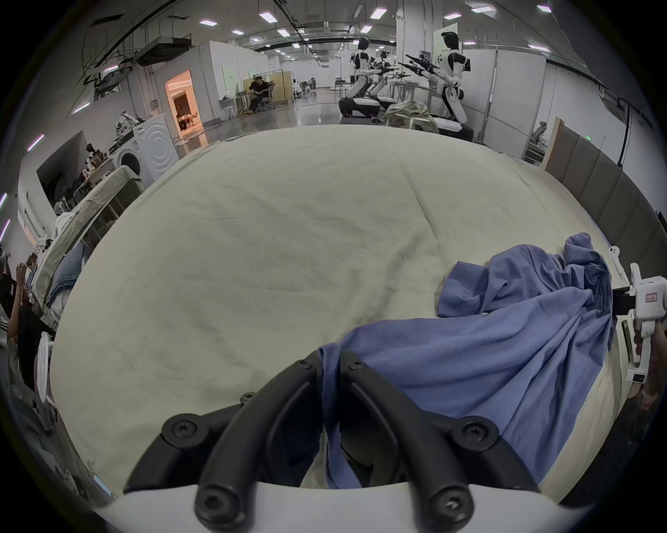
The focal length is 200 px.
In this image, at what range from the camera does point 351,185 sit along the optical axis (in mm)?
324

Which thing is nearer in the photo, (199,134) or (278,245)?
(278,245)

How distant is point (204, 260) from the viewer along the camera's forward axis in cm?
22.8

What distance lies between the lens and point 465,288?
16.2 centimetres

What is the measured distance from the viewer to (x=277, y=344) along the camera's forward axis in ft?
0.532

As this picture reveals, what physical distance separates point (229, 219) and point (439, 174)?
43.1 cm

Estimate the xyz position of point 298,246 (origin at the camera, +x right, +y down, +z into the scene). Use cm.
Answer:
(-4.2, -2.6, 23.5)

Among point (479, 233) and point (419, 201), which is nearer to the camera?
point (479, 233)

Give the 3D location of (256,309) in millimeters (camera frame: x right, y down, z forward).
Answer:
(-77, 42, 184)

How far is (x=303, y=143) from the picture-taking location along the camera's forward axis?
510 mm

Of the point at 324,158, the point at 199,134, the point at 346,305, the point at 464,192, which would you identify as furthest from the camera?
the point at 199,134

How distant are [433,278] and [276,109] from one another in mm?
6498

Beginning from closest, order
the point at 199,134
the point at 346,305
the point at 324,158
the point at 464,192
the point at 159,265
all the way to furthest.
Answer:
the point at 346,305
the point at 159,265
the point at 464,192
the point at 324,158
the point at 199,134

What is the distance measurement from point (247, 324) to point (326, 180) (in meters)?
0.280

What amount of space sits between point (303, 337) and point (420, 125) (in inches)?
56.56

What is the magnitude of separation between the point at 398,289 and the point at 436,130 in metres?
1.447

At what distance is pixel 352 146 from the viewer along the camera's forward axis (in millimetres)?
469

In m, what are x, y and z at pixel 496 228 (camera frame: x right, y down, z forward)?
(0.275, -0.066, 0.256)

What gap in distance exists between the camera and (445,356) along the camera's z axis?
4.71 inches

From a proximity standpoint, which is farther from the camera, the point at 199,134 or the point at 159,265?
the point at 199,134

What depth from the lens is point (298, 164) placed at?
15.63 inches

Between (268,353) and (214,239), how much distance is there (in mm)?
190

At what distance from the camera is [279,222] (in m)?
0.266
